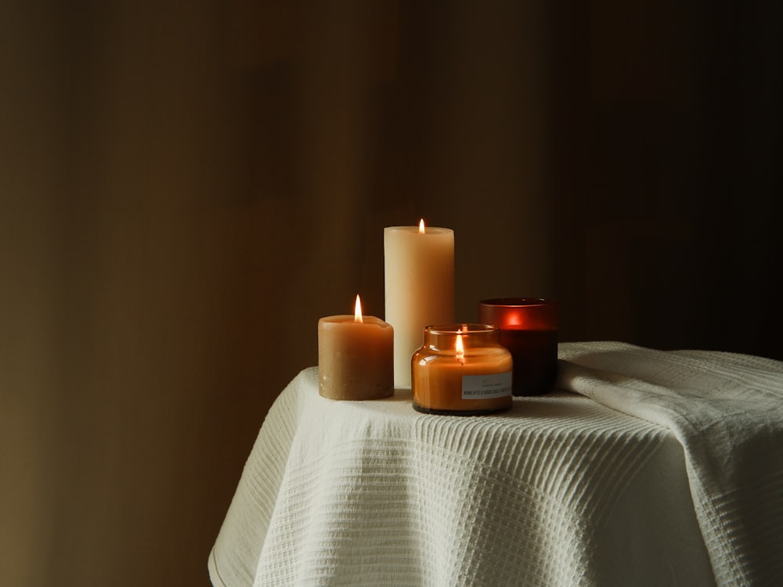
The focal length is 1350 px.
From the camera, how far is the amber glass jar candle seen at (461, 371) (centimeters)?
121.0 centimeters
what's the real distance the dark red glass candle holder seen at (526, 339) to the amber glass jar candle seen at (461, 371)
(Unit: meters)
0.131 meters
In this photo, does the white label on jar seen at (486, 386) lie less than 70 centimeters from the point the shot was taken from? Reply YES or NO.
NO
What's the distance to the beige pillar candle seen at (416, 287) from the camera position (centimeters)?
135.7 centimeters
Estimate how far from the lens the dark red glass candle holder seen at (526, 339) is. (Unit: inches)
51.9 inches
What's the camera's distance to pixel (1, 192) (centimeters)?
179.8 centimeters
